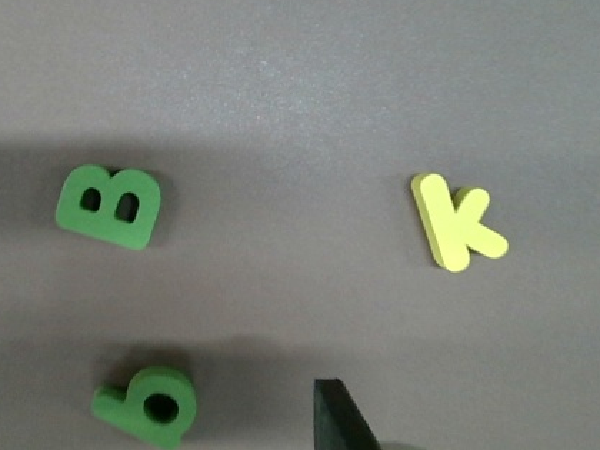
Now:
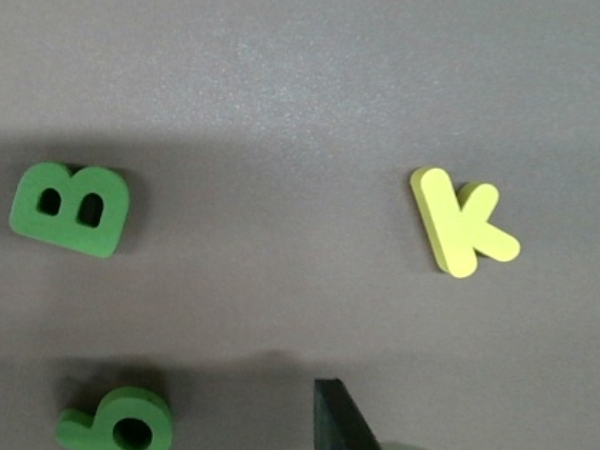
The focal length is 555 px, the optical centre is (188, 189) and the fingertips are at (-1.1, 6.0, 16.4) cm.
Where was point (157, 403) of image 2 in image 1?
[183, 381]
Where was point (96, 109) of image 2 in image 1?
[132, 118]
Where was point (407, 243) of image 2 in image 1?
[408, 240]
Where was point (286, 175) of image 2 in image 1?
[300, 178]
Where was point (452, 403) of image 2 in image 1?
[446, 386]
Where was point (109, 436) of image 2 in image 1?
[140, 409]
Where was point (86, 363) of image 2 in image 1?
[119, 344]
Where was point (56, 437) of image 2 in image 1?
[92, 410]
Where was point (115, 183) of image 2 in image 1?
[148, 184]
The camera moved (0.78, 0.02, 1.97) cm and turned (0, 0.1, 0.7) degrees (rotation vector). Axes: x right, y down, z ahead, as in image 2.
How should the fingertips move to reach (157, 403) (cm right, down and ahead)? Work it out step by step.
Match in image 1: (183, 381)
Lens distortion: small
Without the rotation = (183, 381) rotated by (0, -0.1, -0.7) degrees = (184, 381)
Disparity in x = 184 − 157 = 27 px
Pixels from centre = 184 − 188 = -4 px
Depth = (focal length × move right − pixels from centre × move ahead) / disparity = (555 × 0.78 − (-4) × 1.97) / 27 = (432.9 − (-7.88)) / 27 = 440.78 / 27 = 16.3 cm
Right of the camera = (x − centre x) × depth / focal length = (157 − 188) × 16.3 / 555 = -0.9 cm
Down from the camera = (y − centre y) × depth / focal length = (403 − 189) × 16.3 / 555 = 6.3 cm
From the fingertips = (right, down, depth) − fingertips = (-0.9, 6.3, 16.3) − (-1.1, 6.0, 16.4) = (0.2, 0.3, -0.1) cm
Is that point where the fingertips would close? yes
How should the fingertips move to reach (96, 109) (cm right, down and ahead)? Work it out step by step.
Match in image 1: (132, 118)
Lens distortion: small
Without the rotation = (132, 118) rotated by (0, -0.1, -0.7) degrees = (130, 119)
Disparity in x = 130 − 96 = 34 px
Pixels from centre = 130 − 188 = -58 px
Depth = (focal length × move right − pixels from centre × move ahead) / disparity = (555 × 0.78 − (-58) × 1.97) / 34 = (432.9 − (-114.26)) / 34 = 547.16 / 34 = 16.1 cm
Right of the camera = (x − centre x) × depth / focal length = (96 − 188) × 16.1 / 555 = -2.7 cm
Down from the camera = (y − centre y) × depth / focal length = (109 − 189) × 16.1 / 555 = -2.3 cm
From the fingertips = (right, down, depth) − fingertips = (-2.7, -2.3, 16.1) − (-1.1, 6.0, 16.4) = (-1.6, -8.3, -0.3) cm
Is that point where the fingertips would close? no
